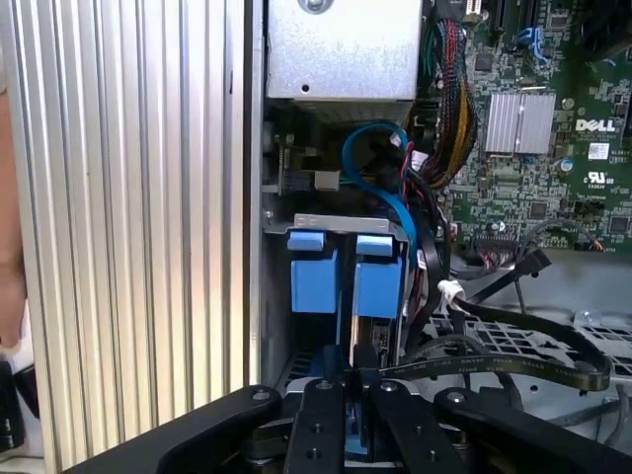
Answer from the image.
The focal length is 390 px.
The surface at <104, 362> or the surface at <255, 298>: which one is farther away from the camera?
the surface at <104, 362>
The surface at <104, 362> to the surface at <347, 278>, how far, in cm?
32.7cm
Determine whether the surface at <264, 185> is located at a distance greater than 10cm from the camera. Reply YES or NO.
YES
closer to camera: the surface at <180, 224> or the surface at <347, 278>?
the surface at <347, 278>
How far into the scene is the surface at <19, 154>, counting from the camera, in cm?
37.4cm
